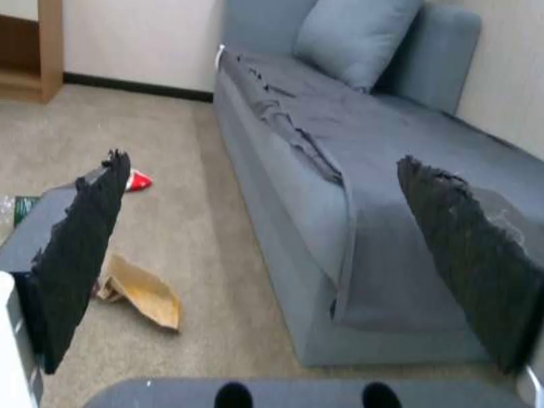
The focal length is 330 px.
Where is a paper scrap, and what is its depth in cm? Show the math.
Location: (143, 290)
Endpoints: (105, 274), (180, 311)
Size in pixels = √((180 - 105)² + (311 - 274)²) = 84 px
True size ≈ 16.4 cm
Distance = focal length × true size / size in pixels = 330 × 16.4 / 84 = 64.4 cm
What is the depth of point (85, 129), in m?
1.365
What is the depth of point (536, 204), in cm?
65.2
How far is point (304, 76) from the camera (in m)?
1.258
